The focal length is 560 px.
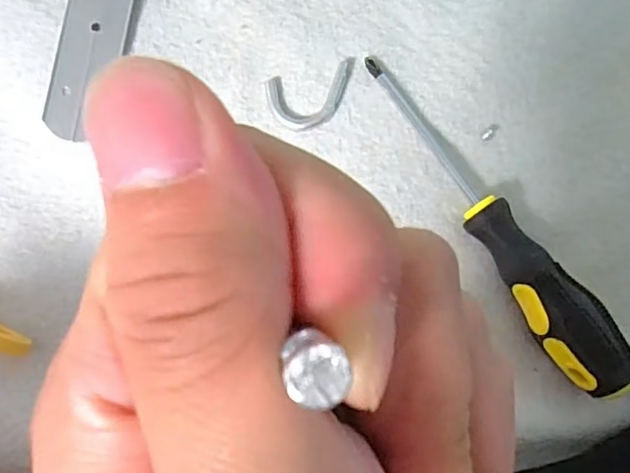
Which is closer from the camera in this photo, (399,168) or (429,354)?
(429,354)

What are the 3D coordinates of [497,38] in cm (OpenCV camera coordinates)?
(10.0, -10.8, 30.8)

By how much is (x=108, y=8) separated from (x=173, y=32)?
0.121 feet

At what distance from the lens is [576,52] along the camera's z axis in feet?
1.004

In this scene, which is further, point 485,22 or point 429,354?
point 485,22

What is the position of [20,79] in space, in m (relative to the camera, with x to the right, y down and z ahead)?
(-0.158, -0.084, 0.302)

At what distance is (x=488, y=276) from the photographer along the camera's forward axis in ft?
0.948

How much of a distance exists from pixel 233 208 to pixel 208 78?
26.5 centimetres

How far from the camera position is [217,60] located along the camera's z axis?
308 mm

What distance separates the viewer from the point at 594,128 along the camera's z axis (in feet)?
0.978

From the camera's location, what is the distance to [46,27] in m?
0.308

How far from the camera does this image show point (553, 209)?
0.958 ft

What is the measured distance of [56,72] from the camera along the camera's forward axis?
0.985ft

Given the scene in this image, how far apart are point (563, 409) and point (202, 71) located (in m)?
0.256

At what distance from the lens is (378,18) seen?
312 mm

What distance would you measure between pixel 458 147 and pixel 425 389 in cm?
23.9

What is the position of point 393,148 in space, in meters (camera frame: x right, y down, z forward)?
(0.041, -0.047, 0.297)

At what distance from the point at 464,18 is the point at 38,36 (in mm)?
233

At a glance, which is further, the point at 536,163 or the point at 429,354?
the point at 536,163

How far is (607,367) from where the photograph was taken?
0.255 m

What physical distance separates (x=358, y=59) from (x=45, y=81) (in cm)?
16.8
